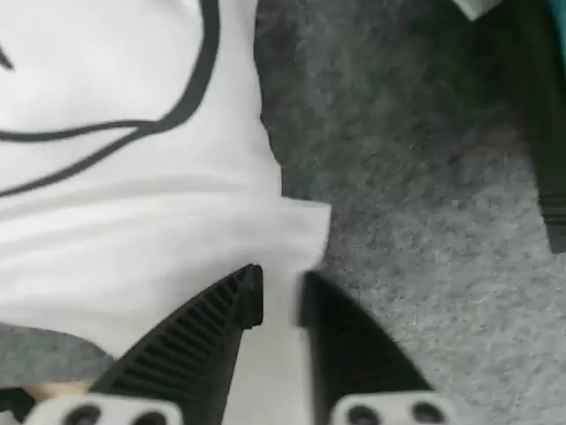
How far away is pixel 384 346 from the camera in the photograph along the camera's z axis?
93mm

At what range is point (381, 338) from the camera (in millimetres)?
95

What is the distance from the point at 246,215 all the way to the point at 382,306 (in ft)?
0.211

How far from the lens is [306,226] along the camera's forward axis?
0.140m

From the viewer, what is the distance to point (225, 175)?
13.1 centimetres

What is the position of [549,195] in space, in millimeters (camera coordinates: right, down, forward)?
(70, -5, 109)

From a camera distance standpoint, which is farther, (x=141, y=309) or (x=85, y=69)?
(x=141, y=309)

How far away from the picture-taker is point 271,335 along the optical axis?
15.3cm

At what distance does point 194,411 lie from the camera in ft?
0.255

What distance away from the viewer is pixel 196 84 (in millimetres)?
122

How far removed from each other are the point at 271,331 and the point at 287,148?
0.070 metres

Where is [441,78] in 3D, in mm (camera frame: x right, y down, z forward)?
(48, -43, 128)

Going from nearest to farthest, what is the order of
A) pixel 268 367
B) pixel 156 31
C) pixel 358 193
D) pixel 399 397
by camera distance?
pixel 399 397 < pixel 156 31 < pixel 358 193 < pixel 268 367

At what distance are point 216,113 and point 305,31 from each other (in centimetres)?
3.7

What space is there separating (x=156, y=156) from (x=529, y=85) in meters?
0.106

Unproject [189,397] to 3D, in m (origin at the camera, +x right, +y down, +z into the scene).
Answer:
(-0.020, 0.037, 0.080)

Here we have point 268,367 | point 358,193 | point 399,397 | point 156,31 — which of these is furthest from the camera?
point 268,367

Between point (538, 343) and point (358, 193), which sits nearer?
point (358, 193)

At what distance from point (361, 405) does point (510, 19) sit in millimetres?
92

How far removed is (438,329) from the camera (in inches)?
6.30

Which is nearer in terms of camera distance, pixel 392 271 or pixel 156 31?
pixel 156 31

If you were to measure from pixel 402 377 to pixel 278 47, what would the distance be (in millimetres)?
96

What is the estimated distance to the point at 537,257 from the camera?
153 millimetres
